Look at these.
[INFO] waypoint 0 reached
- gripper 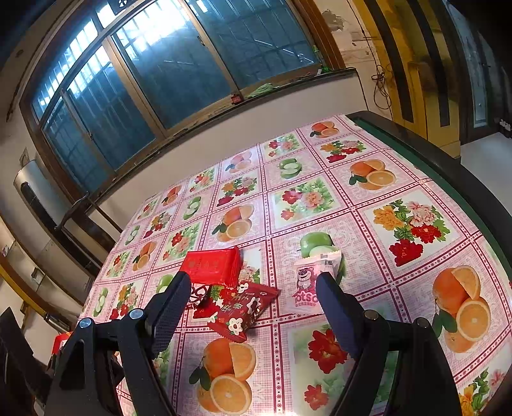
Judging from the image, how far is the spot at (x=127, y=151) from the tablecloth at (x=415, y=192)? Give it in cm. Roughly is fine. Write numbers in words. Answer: One hundred eighty centimetres.
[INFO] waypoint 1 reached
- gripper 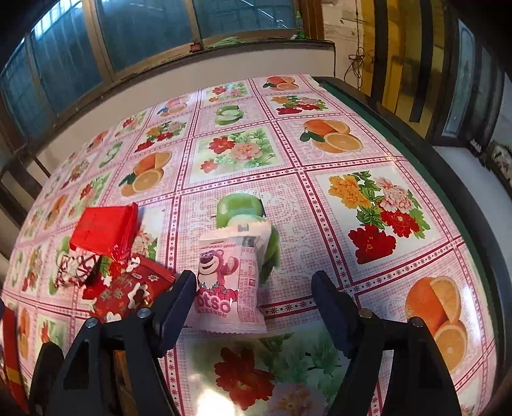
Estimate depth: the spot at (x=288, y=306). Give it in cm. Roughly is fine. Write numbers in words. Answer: Eleven centimetres.
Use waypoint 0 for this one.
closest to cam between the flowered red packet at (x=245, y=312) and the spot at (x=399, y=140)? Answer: The flowered red packet at (x=245, y=312).
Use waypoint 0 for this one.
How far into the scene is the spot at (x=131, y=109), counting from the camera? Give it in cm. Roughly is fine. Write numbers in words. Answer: One hundred fourteen centimetres.
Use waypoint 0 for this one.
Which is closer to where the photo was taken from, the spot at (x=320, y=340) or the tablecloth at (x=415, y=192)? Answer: The spot at (x=320, y=340).
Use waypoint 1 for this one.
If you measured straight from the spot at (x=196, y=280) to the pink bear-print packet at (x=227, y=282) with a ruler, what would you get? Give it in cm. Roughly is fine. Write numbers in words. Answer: Two centimetres.
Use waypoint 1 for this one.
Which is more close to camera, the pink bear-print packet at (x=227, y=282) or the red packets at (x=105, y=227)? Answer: The pink bear-print packet.
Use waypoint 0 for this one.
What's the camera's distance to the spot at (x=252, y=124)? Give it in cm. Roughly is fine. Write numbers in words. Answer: One hundred nine centimetres.
